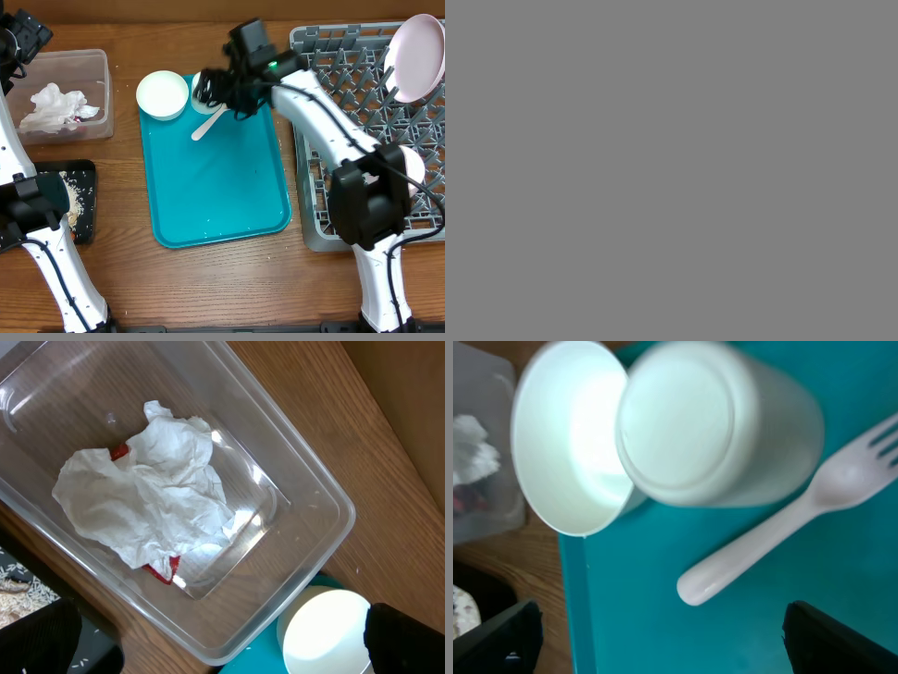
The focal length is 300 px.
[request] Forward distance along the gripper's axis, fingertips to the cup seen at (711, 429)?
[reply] Approx. 0.028 m
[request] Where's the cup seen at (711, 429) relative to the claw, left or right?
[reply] Right
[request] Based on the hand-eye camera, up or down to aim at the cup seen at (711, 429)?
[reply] Up
